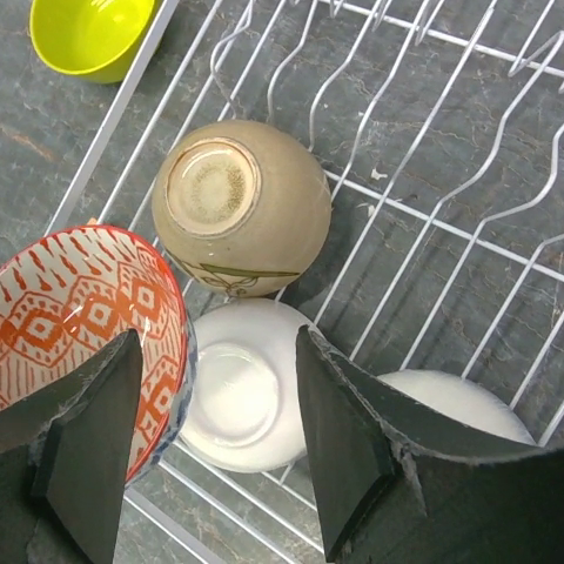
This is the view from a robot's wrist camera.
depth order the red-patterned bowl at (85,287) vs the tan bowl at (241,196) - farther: tan bowl
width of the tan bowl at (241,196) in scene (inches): 4
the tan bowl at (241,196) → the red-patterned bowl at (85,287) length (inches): 4
